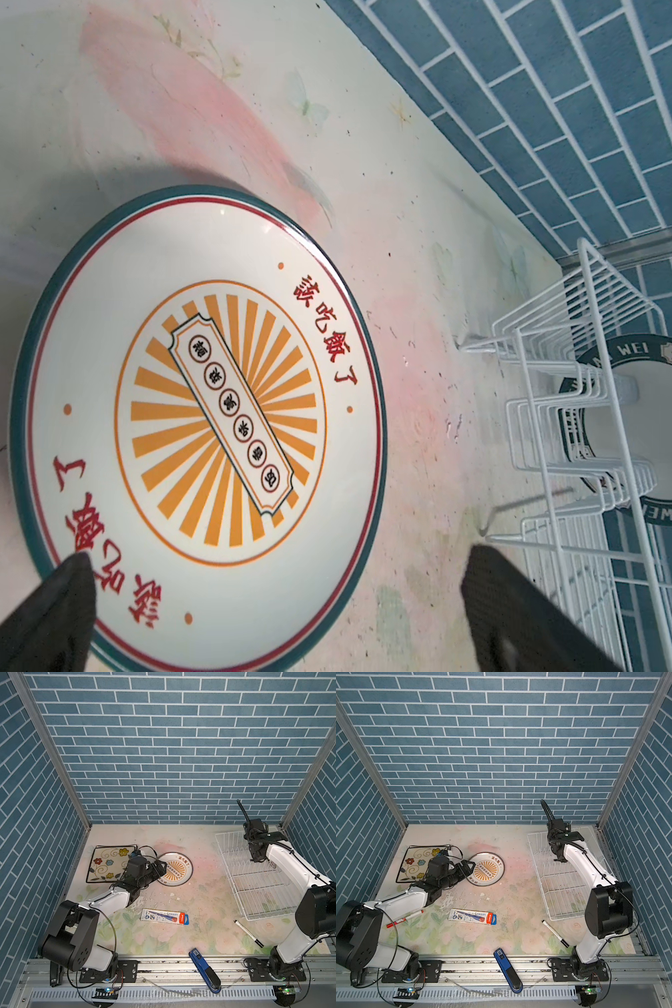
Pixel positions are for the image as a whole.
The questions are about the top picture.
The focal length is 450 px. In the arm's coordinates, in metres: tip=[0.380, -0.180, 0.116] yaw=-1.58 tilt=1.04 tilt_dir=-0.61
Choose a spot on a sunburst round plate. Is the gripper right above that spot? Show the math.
Sunburst round plate: at (210, 412)
Going straight down, the gripper lands at: (86, 532)
Gap right in the picture ≈ 0.057 m
Gap up in the picture ≈ 0.044 m
Picture right, in the arm's axes = (cos(yaw), sin(yaw)) = (cos(-1.58), sin(-1.58)) = (-0.009, -1.000)
Picture up, in the arm's axes = (-sin(yaw), cos(yaw)) = (1.000, -0.009)
Move = gap right * picture right + gap up * picture up = 0.057 * (-0.009, -1.000) + 0.044 * (1.000, -0.009) = (0.043, -0.057) m
Target = tip + move = (0.380, -0.180) + (0.043, -0.057) = (0.423, -0.237) m
Distance to move = sqrt(0.043^2 + (-0.057)^2) = 0.071 m
Lined up (within 0.02 m)? 0.071 >= 0.02, so no
